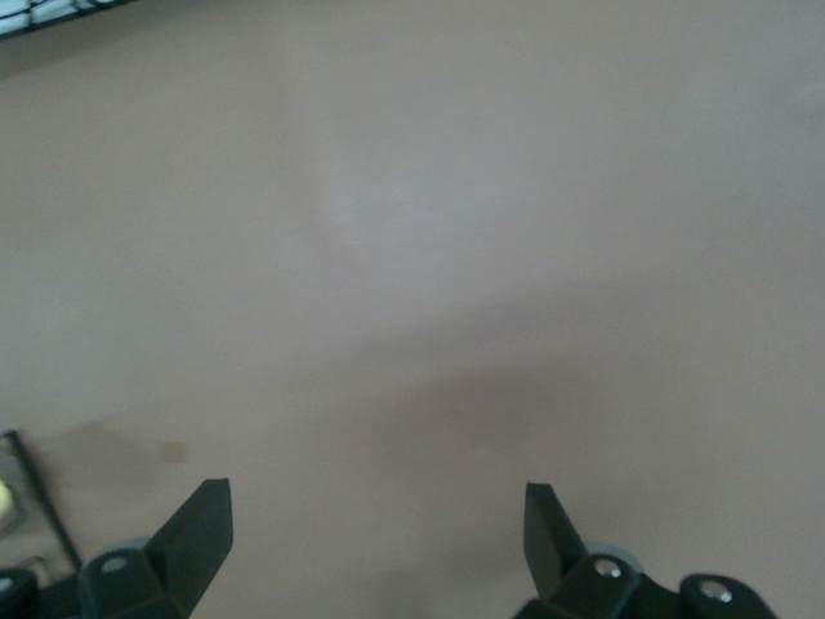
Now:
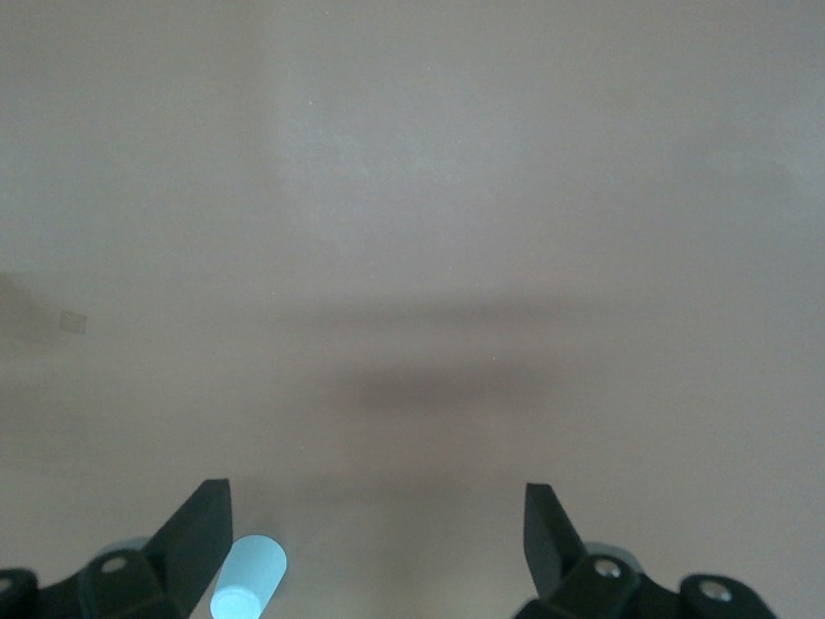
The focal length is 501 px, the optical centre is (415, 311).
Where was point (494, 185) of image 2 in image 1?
[570, 190]
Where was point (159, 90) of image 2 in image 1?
[206, 194]
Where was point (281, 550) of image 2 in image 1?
out of view
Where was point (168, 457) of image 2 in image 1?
[300, 570]
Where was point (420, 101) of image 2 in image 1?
[470, 127]
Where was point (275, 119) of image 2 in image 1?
[327, 188]
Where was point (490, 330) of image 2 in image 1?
[608, 343]
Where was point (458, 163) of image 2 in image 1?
[526, 178]
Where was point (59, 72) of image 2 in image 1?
[108, 206]
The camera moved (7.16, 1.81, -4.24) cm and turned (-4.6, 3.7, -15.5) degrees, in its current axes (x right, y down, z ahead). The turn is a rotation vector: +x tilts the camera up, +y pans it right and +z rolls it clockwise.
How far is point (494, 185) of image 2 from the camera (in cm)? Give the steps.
Match in image 1: (570, 190)
Lens distortion: small
With the camera's turn undone = (570, 190) rotated by (4.6, -3.7, 15.5) degrees = (570, 192)
Disparity in x = 570 − 494 = 76 px
Pixels from centre = 570 − 415 = 155 px
Depth = (focal length × move right − pixels from centre × move ahead) / disparity = (501 × 7.16 − 155 × (-4.24)) / 76 = (3587.16 − (-657.2)) / 76 = 4244.36 / 76 = 55.8 cm
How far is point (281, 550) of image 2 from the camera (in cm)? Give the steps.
Match in image 1: out of view, so can't triangulate
Estimated depth ≈ 63.1 cm
